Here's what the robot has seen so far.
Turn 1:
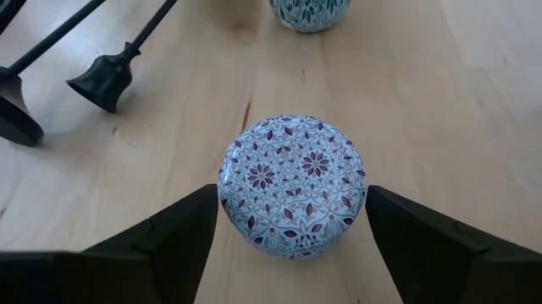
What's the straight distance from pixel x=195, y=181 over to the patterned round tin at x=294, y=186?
Approximately 0.078 metres
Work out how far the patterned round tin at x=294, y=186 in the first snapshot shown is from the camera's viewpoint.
Approximately 0.098 metres
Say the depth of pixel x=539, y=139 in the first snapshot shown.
Approximately 0.152 metres
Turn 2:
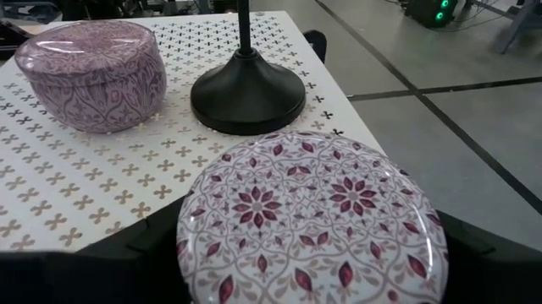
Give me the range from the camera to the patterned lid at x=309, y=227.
Approximately 0.064 metres
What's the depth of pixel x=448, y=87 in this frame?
Approximately 2.038 metres
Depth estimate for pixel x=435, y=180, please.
Approximately 1.394 metres
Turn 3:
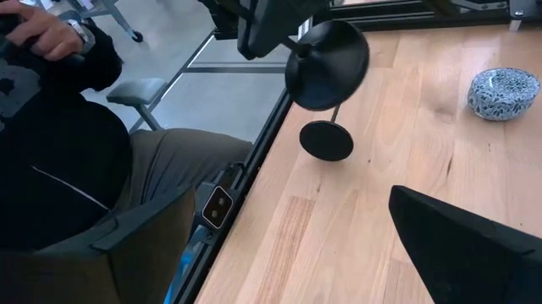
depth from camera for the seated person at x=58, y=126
Approximately 0.557 metres
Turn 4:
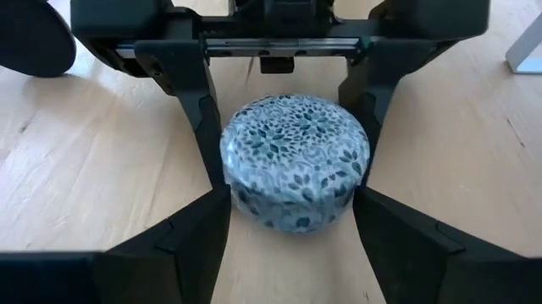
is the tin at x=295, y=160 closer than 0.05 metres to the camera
No
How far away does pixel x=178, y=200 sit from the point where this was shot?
Approximately 0.141 metres
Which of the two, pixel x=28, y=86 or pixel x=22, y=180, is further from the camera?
Pixel x=28, y=86
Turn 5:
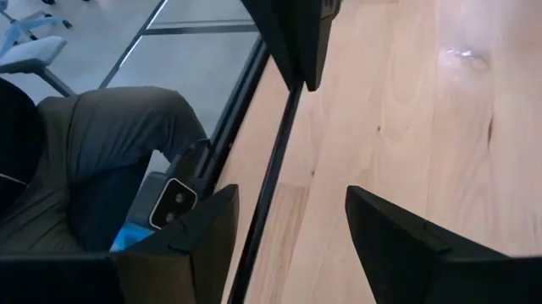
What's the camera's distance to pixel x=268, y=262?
Approximately 0.223 metres
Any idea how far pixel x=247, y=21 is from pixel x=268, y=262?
Approximately 1.797 metres
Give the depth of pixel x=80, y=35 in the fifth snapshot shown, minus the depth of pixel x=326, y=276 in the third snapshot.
2.044 metres
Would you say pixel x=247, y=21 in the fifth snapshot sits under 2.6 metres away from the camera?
Yes
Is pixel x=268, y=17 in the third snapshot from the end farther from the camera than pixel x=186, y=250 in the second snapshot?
Yes
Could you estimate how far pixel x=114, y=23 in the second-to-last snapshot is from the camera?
Approximately 0.110 metres
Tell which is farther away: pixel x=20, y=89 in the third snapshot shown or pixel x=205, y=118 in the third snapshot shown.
Pixel x=205, y=118 in the third snapshot shown
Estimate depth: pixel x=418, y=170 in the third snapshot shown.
Approximately 0.321 metres
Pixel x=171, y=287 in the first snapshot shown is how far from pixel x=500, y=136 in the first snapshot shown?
Approximately 0.183 metres
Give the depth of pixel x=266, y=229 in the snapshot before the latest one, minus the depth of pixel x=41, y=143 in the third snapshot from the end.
-0.395 metres
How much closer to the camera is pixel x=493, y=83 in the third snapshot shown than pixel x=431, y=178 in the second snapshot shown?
1.089 metres
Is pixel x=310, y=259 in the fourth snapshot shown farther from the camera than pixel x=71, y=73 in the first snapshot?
No
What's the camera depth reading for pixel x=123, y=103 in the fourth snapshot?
Approximately 0.179 metres
